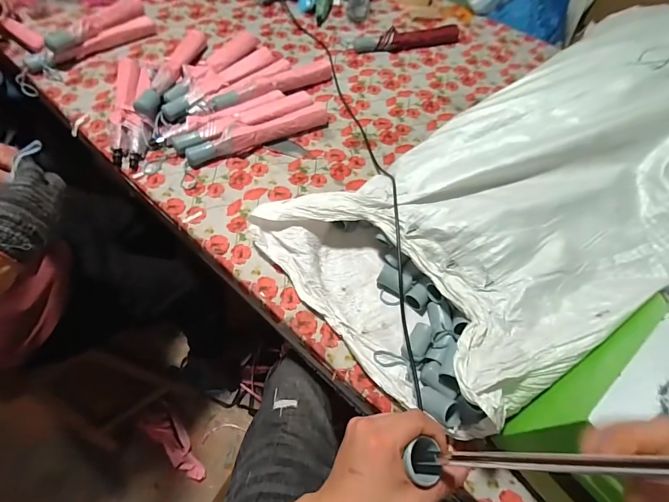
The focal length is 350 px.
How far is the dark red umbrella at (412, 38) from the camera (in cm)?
106.8
